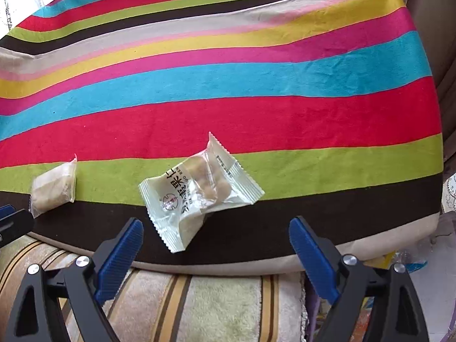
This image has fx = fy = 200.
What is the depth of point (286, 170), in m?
0.158
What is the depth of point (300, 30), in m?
0.225
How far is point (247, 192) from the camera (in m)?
0.127
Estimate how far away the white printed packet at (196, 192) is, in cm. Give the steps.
Physical size ≈ 7.5 cm
Endpoints: (154, 224), (238, 162)
Size in the image = √((238 − 154)² + (224 − 162)²) = 104 px
Distance = focal length × physical size / size in the image = 200 × 7.5 / 104 = 14.4 cm
